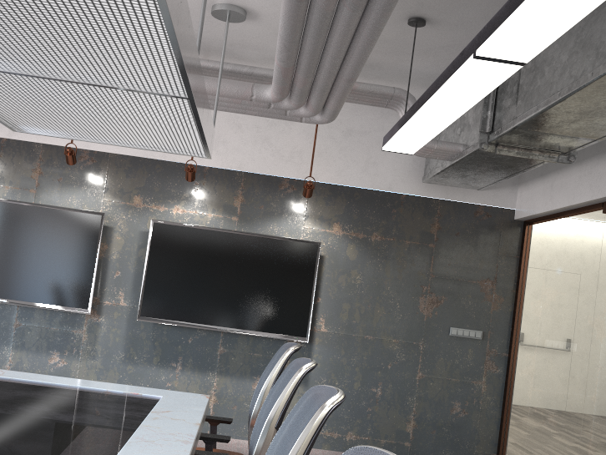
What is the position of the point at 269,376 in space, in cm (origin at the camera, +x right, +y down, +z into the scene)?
(-18, 81, 396)

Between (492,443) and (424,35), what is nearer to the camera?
(424,35)

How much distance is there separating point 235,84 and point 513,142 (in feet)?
6.58

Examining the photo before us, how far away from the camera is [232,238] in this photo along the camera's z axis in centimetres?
696

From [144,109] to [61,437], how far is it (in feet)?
5.94

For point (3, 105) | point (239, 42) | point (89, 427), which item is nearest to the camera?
point (89, 427)

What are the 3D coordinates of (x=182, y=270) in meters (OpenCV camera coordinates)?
(-1.13, 0.41, 6.90)

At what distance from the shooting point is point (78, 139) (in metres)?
5.09

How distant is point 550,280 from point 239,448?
314 centimetres

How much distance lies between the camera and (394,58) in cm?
580

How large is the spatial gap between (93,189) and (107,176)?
0.61 ft

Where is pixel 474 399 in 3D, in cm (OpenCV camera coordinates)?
(166, 167, 714)

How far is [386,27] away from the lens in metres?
5.19

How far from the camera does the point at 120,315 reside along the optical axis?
6.95 meters

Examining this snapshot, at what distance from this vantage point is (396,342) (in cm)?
713

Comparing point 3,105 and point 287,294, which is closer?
point 3,105

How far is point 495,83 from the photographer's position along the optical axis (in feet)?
10.6

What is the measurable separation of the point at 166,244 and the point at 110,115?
9.16 ft

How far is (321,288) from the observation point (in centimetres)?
711

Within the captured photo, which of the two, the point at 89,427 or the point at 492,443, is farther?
the point at 492,443

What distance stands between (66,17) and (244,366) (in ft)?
15.8

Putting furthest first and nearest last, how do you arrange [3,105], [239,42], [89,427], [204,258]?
1. [204,258]
2. [239,42]
3. [3,105]
4. [89,427]

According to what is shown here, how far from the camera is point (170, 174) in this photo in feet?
23.3
